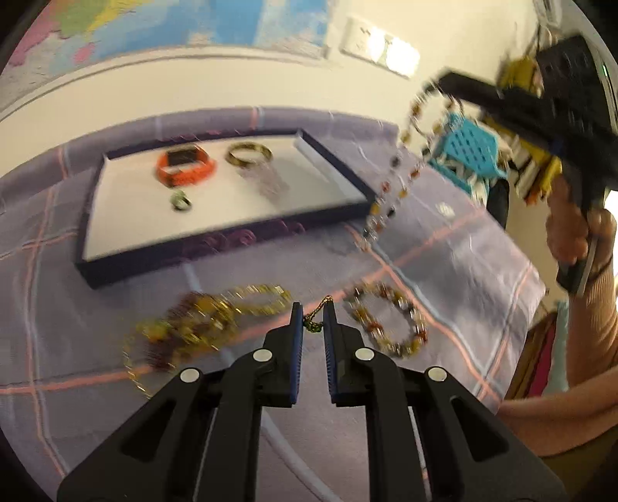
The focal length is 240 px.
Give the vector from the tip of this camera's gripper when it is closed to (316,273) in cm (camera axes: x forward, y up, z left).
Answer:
(6.7, 1.4, -0.5)

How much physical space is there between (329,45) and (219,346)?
0.496 m

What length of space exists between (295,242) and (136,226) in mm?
153

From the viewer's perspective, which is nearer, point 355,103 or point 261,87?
point 261,87

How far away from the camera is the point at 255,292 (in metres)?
0.171

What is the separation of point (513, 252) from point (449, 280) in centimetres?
25.8

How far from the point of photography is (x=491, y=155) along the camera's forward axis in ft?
2.018

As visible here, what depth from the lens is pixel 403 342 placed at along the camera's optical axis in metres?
0.169

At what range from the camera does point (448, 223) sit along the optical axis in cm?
32.1

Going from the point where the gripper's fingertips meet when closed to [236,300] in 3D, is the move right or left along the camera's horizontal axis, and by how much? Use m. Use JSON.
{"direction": "left", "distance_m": 0.053}

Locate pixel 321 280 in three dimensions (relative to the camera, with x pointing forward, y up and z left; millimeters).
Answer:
(193, -26, -8)

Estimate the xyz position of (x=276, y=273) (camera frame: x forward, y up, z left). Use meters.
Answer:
(0.187, -0.020, 0.027)

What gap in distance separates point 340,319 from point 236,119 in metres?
0.344

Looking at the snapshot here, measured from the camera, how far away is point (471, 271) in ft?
0.834

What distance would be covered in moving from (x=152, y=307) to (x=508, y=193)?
62.97 inches

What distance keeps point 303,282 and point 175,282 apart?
101 millimetres

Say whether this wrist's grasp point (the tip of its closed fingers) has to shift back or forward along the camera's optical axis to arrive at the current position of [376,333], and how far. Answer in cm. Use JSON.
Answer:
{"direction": "forward", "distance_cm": 3.6}

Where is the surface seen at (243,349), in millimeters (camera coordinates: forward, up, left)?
(139, -65, 43)

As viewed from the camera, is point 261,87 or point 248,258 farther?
point 261,87

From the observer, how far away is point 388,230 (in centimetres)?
26.6

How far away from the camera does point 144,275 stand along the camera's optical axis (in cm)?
15.1

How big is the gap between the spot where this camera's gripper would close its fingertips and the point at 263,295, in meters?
0.053

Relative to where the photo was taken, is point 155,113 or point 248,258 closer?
point 248,258

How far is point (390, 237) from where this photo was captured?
25.8cm

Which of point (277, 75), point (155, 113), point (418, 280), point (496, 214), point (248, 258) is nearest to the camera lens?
point (248, 258)

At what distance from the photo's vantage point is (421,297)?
207mm

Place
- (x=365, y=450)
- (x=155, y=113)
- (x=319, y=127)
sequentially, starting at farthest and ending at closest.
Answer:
(x=319, y=127), (x=155, y=113), (x=365, y=450)
